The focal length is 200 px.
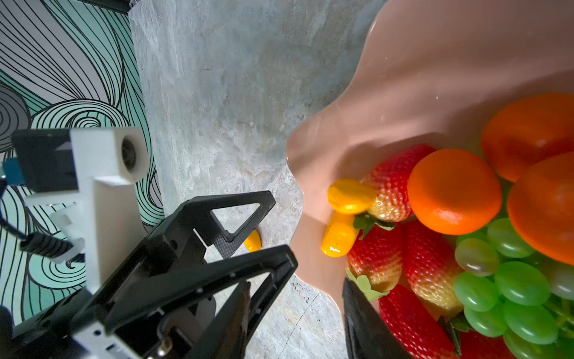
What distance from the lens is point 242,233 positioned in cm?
20.2

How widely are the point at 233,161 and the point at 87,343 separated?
23.7 cm

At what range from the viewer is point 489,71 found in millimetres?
105

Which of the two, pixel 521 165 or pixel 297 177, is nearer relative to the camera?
pixel 521 165

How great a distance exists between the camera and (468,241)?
4.28 inches

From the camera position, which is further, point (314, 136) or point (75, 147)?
point (314, 136)

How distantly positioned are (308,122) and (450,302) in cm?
14.4

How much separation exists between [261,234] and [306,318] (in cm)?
12.1

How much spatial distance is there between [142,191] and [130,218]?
52.7cm

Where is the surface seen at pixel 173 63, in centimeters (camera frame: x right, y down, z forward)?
(-21.7, -19.5, 37.0)

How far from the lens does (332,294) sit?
175 millimetres

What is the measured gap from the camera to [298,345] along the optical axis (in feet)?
0.97

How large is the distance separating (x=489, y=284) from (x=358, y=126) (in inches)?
4.43

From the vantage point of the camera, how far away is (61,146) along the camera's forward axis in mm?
104

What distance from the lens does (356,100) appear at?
5.46 inches

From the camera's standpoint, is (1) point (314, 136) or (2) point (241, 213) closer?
(1) point (314, 136)

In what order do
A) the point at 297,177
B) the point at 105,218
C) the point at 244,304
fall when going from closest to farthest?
the point at 244,304 < the point at 105,218 < the point at 297,177

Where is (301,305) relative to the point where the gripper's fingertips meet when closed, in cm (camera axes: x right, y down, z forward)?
(1.2, 11.2, 18.0)

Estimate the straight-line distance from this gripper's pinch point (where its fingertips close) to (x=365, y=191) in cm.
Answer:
8.3

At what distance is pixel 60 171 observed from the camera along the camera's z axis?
0.10 metres

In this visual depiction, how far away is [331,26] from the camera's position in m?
0.18

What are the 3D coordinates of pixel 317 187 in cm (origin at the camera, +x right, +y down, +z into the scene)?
(2.2, 0.7, 17.2)

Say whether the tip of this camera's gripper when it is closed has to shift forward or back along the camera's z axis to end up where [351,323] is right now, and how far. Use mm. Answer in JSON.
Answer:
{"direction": "back", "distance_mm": 25}

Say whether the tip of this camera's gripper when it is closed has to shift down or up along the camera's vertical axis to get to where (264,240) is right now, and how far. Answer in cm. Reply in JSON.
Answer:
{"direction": "down", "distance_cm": 3.6}

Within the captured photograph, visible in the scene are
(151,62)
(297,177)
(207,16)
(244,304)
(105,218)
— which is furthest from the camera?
(151,62)

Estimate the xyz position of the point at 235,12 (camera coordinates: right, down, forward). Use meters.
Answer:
(-0.071, -0.192, 0.250)

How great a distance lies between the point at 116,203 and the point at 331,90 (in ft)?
0.61
